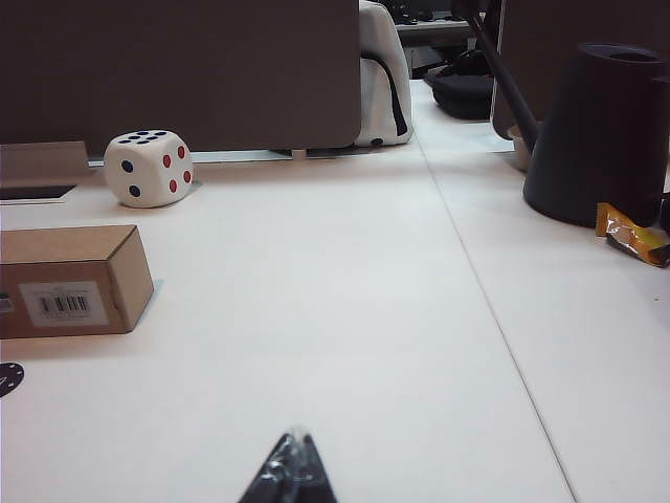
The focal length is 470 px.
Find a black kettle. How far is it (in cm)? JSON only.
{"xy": [599, 149], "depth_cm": 47.9}
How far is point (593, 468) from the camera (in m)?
0.259
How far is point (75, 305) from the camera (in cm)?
37.0
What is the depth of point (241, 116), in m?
0.721
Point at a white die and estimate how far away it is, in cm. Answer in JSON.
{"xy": [148, 170], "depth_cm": 58.3}
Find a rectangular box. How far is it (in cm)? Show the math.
Location: (70, 280)
Opposite edges: (72, 227), (77, 334)
Size in the image = sqrt((77 - 72)**2 + (334 - 227)**2) = 107 px
Actual size ~ 8.9 cm
Distance from the camera = focal length * actual size / size in the image = 470 * 8.9 / 107 = 39.1 cm
